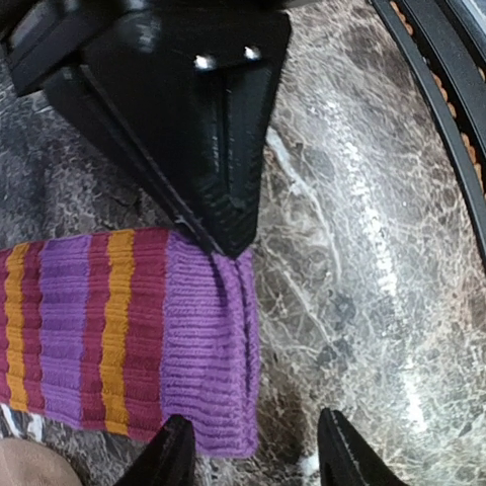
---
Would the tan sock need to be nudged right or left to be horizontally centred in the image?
right

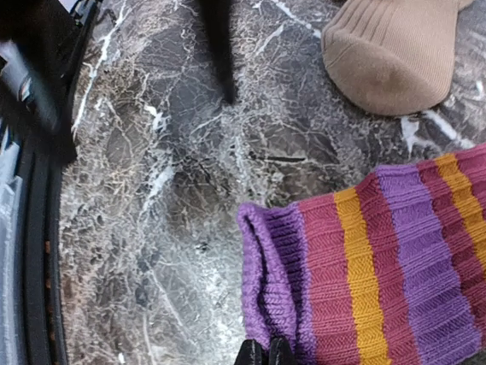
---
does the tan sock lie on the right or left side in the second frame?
right

